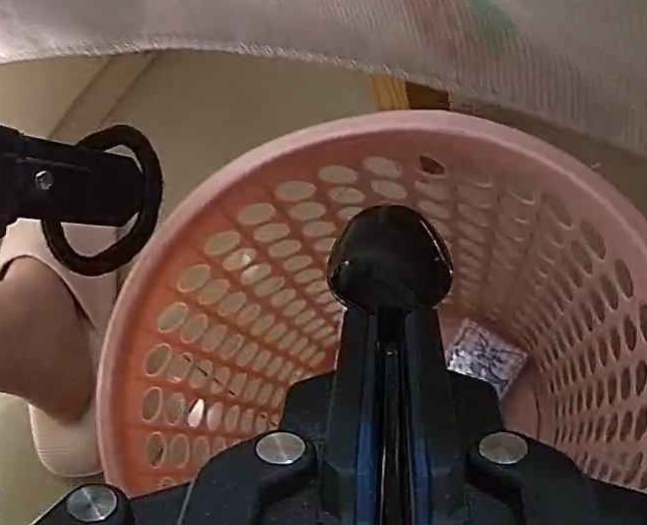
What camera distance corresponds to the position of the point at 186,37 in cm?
17.1

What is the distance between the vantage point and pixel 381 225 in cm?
15.4

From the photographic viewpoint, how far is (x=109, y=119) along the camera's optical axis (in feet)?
1.87

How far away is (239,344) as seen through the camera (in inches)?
13.46

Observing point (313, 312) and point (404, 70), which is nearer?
point (404, 70)

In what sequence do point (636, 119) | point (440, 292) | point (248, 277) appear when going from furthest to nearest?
1. point (248, 277)
2. point (440, 292)
3. point (636, 119)

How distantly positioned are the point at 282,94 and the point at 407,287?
16.83 inches

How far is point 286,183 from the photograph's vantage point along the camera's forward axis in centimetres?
28.2

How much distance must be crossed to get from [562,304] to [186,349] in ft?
0.66

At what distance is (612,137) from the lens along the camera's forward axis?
109 millimetres

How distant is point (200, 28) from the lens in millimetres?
166

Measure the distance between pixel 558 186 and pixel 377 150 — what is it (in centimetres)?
8.1

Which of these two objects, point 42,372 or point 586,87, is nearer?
point 586,87

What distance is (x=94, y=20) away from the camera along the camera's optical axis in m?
0.18

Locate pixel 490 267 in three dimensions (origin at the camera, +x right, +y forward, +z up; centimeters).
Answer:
(9.7, 35.1, -0.4)

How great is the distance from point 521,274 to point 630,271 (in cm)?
10.3

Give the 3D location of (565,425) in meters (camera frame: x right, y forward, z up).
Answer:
(0.148, 0.356, -0.107)
